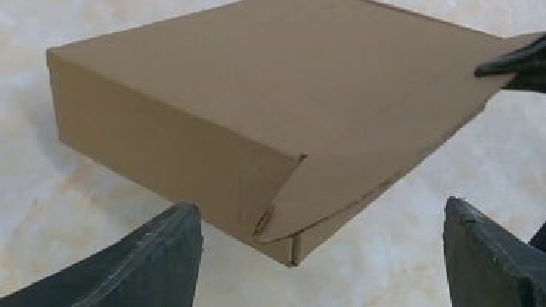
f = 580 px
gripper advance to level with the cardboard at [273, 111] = 4.4 in
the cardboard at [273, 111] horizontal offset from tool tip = 0.9 in left
